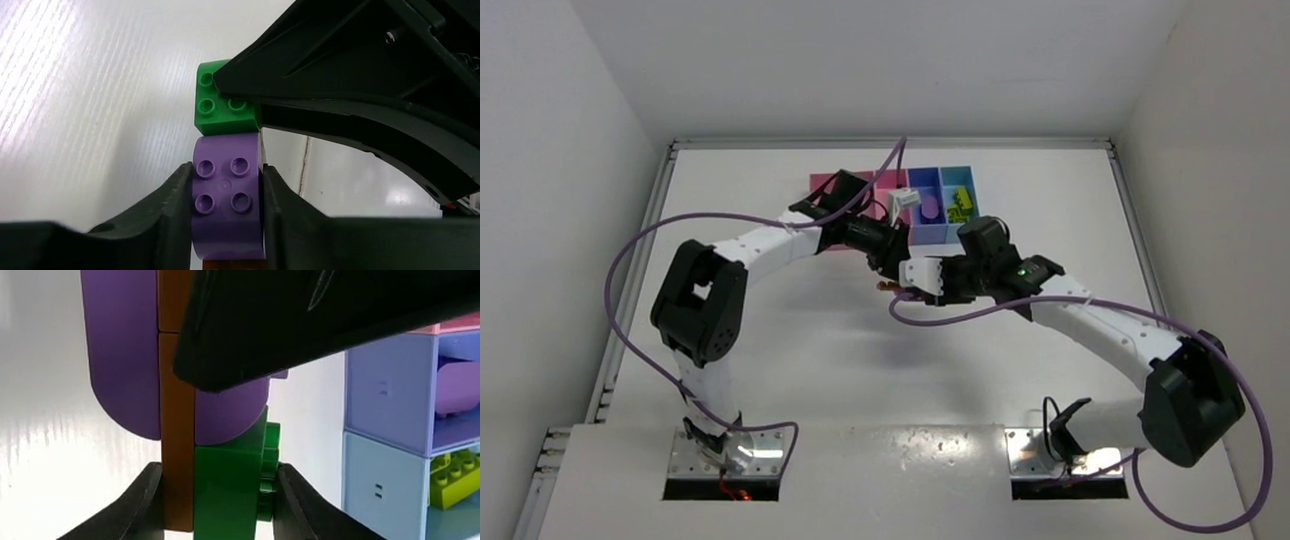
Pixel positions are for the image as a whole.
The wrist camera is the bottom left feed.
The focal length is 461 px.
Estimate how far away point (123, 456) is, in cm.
26.6
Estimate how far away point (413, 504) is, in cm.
29.2
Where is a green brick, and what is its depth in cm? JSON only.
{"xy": [226, 508], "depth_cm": 13.4}
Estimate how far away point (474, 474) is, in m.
0.371
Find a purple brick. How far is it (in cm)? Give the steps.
Pixel: (459, 387)
Edges: (460, 413), (462, 360)
Span in the image = sqrt((462 - 460)^2 + (413 - 360)^2) = 53 px
Real span ≈ 4.0 cm
Depth = focal length * real span / span in the image = 461 * 4.0 / 53 = 34.8 cm
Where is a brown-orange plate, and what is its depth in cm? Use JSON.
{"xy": [178, 433], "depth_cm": 12.5}
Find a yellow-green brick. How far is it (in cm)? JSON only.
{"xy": [456, 477], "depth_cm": 36.5}
